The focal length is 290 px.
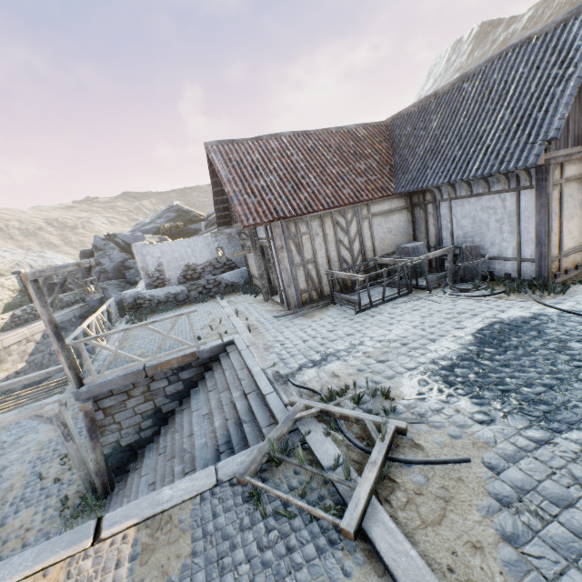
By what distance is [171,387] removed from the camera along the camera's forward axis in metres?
7.98

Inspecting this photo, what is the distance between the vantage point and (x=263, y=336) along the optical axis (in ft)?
26.3

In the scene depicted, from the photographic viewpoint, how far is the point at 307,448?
3910 mm

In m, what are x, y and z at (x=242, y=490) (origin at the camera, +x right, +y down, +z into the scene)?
(-0.59, 2.40, 3.50)

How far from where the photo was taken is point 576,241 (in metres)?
7.38

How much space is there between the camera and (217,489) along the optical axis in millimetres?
3586

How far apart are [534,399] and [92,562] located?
556 centimetres

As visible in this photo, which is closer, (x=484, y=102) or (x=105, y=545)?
(x=105, y=545)

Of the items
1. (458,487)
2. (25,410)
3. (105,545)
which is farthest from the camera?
(25,410)

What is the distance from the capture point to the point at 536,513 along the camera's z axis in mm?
2613

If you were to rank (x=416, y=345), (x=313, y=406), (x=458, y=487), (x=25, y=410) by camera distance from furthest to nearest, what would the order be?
(x=25, y=410), (x=416, y=345), (x=313, y=406), (x=458, y=487)

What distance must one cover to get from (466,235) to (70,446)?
12.6 metres

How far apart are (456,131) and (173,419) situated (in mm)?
11529

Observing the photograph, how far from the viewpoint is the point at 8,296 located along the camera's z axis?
18375 millimetres

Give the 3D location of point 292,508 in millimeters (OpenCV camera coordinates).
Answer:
(15, 2362, 3156)

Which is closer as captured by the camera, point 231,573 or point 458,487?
point 231,573

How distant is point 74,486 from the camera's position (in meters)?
8.59

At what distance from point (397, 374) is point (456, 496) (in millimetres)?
2249

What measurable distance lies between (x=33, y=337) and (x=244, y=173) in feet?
51.4

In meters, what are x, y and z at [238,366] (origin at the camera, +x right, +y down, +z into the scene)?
(-1.24, 1.80, 6.91)

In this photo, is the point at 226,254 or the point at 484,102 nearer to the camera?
the point at 484,102

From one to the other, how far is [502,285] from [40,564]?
10237 mm

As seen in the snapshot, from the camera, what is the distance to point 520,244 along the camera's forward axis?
24.7ft
